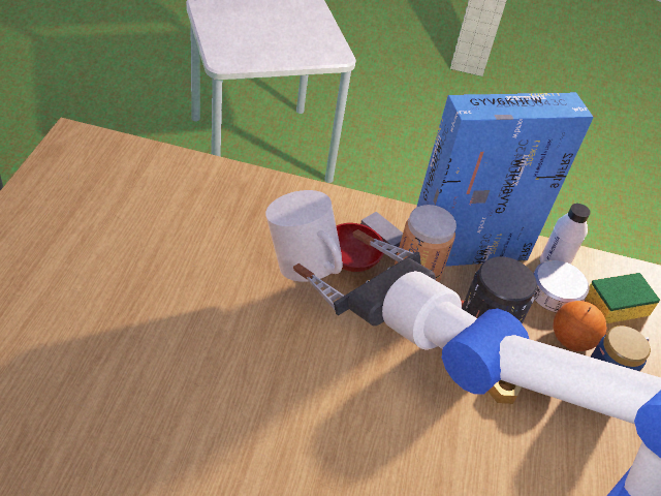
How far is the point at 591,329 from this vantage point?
106.4cm

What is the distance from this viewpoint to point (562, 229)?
1.161 m

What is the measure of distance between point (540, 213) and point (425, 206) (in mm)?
198

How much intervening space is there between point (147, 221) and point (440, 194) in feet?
1.495

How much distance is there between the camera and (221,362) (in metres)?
1.021

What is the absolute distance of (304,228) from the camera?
977 millimetres

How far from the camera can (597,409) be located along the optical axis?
2.354ft

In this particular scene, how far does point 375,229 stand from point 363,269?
3.48 inches

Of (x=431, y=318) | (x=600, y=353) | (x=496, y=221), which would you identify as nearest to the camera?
(x=431, y=318)

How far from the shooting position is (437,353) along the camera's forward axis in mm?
1075

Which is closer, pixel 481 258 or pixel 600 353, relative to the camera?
pixel 600 353

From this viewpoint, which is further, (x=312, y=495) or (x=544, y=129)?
(x=544, y=129)

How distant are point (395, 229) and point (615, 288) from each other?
0.345 meters

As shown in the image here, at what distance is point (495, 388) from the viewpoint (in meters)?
1.024

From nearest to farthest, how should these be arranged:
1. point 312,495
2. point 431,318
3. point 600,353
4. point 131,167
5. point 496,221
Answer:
1. point 431,318
2. point 312,495
3. point 600,353
4. point 496,221
5. point 131,167

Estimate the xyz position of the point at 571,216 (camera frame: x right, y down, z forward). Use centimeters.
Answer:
(36.4, -4.8, 114.7)

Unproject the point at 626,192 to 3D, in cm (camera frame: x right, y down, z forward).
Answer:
(104.4, -19.5, 267.9)

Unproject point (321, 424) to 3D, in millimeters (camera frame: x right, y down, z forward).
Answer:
(-11, 226, 975)

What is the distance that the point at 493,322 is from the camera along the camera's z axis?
30.87 inches

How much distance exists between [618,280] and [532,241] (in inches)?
5.55

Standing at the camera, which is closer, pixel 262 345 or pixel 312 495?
pixel 312 495

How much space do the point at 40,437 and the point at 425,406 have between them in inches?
19.10

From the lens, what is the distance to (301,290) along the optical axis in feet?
3.689
